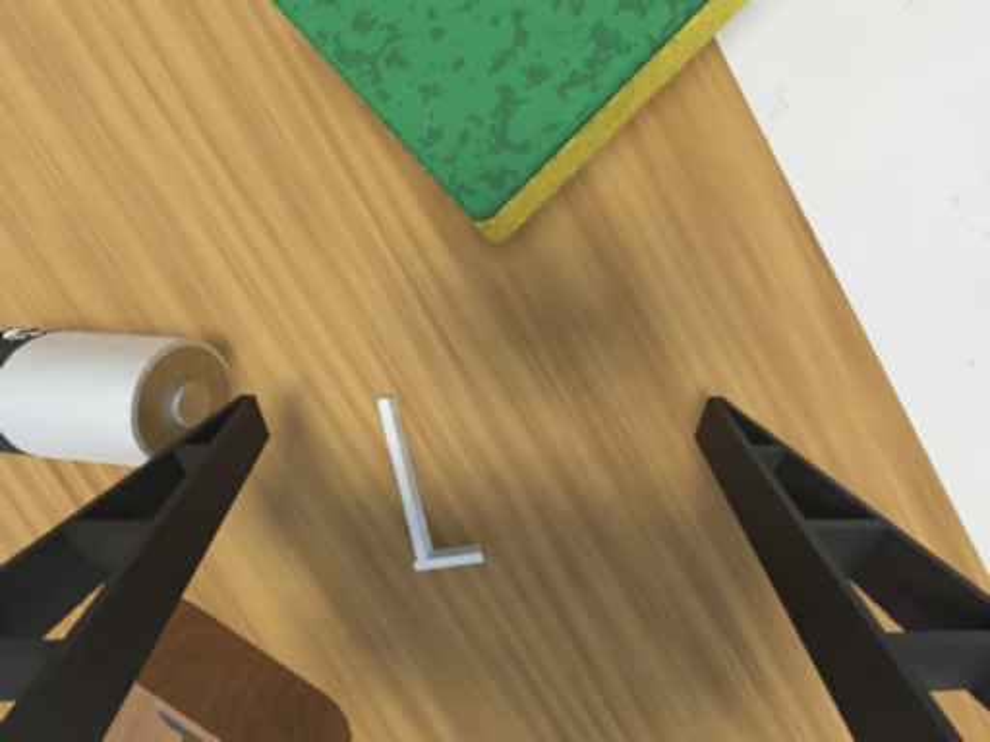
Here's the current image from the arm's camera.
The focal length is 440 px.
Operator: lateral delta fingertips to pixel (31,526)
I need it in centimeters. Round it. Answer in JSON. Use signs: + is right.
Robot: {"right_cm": -15}
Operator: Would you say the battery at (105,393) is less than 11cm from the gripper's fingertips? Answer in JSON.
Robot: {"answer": true}
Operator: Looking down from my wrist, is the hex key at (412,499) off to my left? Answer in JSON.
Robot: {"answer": true}
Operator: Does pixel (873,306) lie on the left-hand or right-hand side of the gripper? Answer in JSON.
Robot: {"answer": "right"}
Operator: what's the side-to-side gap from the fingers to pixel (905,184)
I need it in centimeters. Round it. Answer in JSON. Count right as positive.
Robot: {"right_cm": 10}
